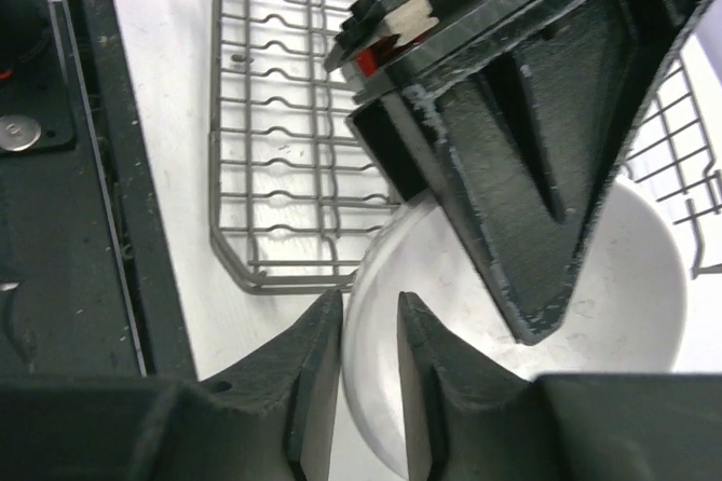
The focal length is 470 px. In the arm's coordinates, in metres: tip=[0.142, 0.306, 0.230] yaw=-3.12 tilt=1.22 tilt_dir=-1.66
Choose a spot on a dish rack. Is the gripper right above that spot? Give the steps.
Dish rack: at (303, 203)
Spot straight below the gripper: (369, 302)
Gap right in the picture ≈ 0.002 m
Gap up in the picture ≈ 0.132 m
Picture right, in the arm's axes = (cos(yaw), sin(yaw)) = (cos(-3.12), sin(-3.12)) = (-1.000, -0.022)
Picture up, in the arm's axes = (-sin(yaw), cos(yaw)) = (0.022, -1.000)
Move = gap right × picture right + gap up × picture up = 0.002 × (-1.000, -0.022) + 0.132 × (0.022, -1.000) = (0.001, -0.132) m
Goal = tip + move = (0.142, 0.306) + (0.001, -0.132) = (0.143, 0.174) m
Length of the move = √(0.001² + (-0.132)²) = 0.132 m
Lined up (within 0.02 m)? 0.132 ≥ 0.02, so no
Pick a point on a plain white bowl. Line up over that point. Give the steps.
Plain white bowl: at (618, 334)
Spot straight below the gripper: (369, 302)
Gap right in the picture ≈ 0.091 m
Gap up in the picture ≈ -0.007 m
Picture right, in the arm's axes = (cos(yaw), sin(yaw)) = (cos(-3.12), sin(-3.12)) = (-1.000, -0.022)
Picture up, in the arm's axes = (-sin(yaw), cos(yaw)) = (0.022, -1.000)
Move = gap right × picture right + gap up × picture up = 0.091 × (-1.000, -0.022) + (-0.007) × (0.022, -1.000) = (-0.091, 0.005) m
Goal = tip + move = (0.142, 0.306) + (-0.091, 0.005) = (0.051, 0.311) m
Length of the move = √((-0.091)² + 0.005²) = 0.091 m
Lined up before the move (within 0.02 m)? 0.091 ≥ 0.02, so no
